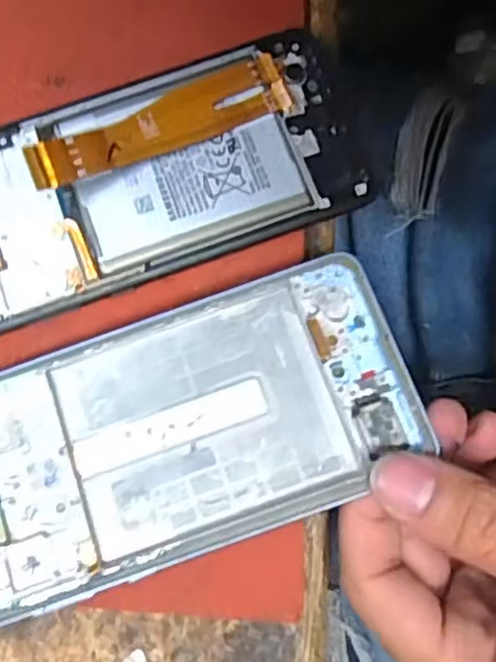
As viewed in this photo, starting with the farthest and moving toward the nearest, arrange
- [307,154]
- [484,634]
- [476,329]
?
[476,329] → [307,154] → [484,634]

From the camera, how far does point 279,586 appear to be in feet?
0.796

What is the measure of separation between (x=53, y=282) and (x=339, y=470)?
0.370ft

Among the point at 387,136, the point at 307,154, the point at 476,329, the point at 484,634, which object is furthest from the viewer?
the point at 387,136

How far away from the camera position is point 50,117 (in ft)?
0.789

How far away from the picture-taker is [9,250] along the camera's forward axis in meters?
0.238

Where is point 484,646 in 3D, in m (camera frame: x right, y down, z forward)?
(0.064, 0.085, 0.217)

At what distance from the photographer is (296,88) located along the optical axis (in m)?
0.251

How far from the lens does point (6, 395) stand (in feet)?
0.759

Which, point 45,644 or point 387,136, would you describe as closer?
point 45,644

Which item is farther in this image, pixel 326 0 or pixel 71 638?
pixel 326 0

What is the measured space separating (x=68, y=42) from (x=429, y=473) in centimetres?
19.7

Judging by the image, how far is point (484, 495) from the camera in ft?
0.695

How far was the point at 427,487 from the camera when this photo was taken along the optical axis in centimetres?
21.7

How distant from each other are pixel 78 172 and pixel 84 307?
4.8 centimetres

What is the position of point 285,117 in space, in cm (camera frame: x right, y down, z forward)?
(1.4, -7.8, 24.8)

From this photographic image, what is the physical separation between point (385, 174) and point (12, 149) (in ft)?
0.898

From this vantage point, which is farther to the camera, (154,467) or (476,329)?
(476,329)

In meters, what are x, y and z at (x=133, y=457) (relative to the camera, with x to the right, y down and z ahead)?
(-0.038, 0.040, 0.231)

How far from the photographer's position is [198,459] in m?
0.231

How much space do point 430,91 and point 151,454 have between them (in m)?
0.334

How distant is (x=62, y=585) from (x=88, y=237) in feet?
0.364

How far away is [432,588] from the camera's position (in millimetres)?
237
